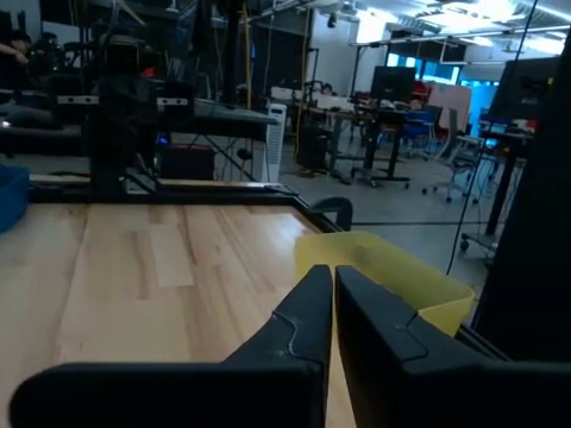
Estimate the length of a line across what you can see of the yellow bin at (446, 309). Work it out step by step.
Physical size ≈ 20.4 cm
Opposite edges: (297, 243), (470, 306)
Apparent size = √((470 − 297)² + (306 − 243)²) = 184 px
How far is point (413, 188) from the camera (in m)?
5.02
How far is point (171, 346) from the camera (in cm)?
35.8
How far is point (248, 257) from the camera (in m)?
0.56
